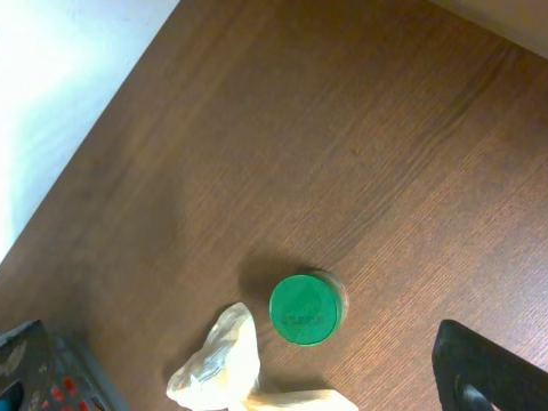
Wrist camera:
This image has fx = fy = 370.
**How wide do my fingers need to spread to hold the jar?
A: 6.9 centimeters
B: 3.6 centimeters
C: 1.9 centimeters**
A

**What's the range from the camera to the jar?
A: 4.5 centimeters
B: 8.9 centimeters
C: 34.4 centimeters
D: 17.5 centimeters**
C

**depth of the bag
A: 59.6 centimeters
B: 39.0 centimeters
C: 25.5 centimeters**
B

